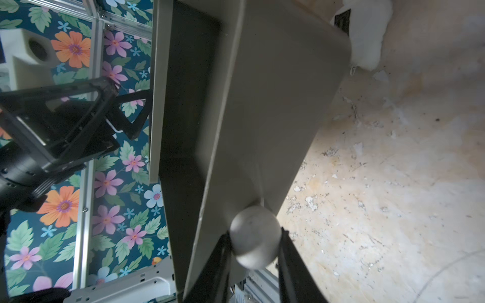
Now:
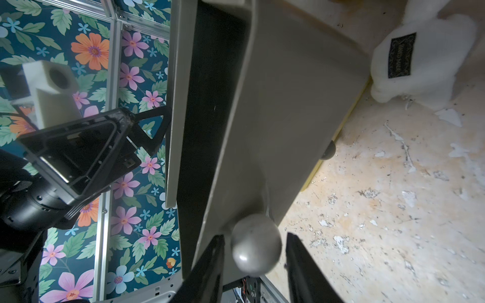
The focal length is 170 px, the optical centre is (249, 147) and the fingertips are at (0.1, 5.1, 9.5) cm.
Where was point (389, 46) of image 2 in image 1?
[334, 21]
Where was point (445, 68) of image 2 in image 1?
[373, 36]
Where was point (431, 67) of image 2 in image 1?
[364, 36]
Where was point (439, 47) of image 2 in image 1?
[367, 19]
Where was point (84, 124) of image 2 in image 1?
[66, 89]
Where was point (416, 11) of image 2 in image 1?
out of view
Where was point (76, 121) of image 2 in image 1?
[57, 86]
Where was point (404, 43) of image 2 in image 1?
[343, 18]
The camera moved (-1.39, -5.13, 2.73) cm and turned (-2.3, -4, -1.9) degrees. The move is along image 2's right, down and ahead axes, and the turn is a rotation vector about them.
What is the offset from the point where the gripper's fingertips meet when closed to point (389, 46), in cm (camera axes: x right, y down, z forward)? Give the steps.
Same point in image 1: (334, 21)
Lens distortion: small, but non-square pixels can throw off triangulation
Depth by eye ≈ 15.5 cm
Right of the camera ≈ 12.7 cm
Down from the camera ≈ -8.6 cm
From the fingertips = (right, down, depth) - fingertips = (12.7, -8.6, 15.5) - (0.1, 5.1, 9.5) = (12.6, -13.7, 6.0) cm
Between the fingers? no
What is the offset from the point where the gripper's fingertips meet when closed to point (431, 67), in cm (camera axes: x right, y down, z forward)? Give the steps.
Same point in image 1: (364, 36)
Lens distortion: small, but non-square pixels can throw off triangulation
Depth by eye ≈ 13.5 cm
Right of the camera ≈ 14.5 cm
Down from the camera ≈ -6.0 cm
From the fingertips = (right, down, depth) - fingertips = (14.5, -6.0, 13.5) - (0.1, 5.1, 9.5) = (14.4, -11.1, 4.0) cm
Between the fingers? no
